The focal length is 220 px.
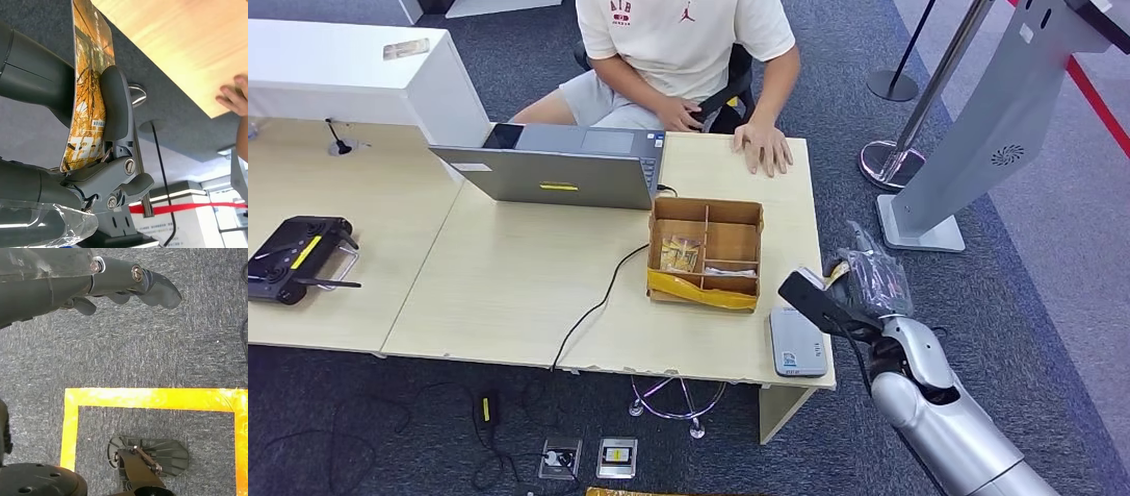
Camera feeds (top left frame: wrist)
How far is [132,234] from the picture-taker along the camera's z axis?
106.8 cm

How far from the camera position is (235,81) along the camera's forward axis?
0.444 metres

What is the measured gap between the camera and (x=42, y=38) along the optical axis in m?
1.178

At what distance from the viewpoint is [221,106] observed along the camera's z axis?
53.3 centimetres
